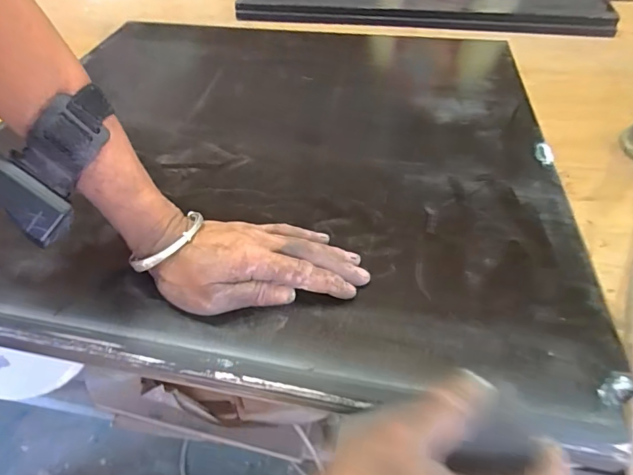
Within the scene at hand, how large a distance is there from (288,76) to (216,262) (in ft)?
1.177

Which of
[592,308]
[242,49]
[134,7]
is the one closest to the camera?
[592,308]

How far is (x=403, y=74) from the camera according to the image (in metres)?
0.604

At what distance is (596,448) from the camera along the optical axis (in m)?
0.257

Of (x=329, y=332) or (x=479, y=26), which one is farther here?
(x=479, y=26)

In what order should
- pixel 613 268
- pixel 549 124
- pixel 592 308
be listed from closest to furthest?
pixel 592 308 < pixel 613 268 < pixel 549 124

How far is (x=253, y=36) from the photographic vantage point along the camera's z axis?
0.680 m

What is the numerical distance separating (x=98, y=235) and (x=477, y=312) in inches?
11.50

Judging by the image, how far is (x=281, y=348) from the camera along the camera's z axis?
28.2 cm

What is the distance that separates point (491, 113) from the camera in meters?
0.534

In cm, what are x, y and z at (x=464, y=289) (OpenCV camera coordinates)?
(10.1, 3.9, 32.6)

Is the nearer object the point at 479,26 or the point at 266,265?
the point at 266,265

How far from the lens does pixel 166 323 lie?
28.8cm

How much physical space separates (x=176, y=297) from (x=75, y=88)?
143 millimetres

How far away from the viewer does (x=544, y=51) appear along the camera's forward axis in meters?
0.718

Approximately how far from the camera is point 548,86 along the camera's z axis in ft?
2.001

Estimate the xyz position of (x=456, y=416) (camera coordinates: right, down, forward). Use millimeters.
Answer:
(69, 91, 226)

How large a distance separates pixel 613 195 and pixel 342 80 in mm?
314

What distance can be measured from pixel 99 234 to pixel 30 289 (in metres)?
0.071

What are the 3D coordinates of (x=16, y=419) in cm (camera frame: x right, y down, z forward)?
(-74.6, 45.3, 97.3)

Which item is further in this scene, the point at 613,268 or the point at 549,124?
the point at 549,124

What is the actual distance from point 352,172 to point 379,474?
0.285m

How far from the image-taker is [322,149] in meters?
0.462
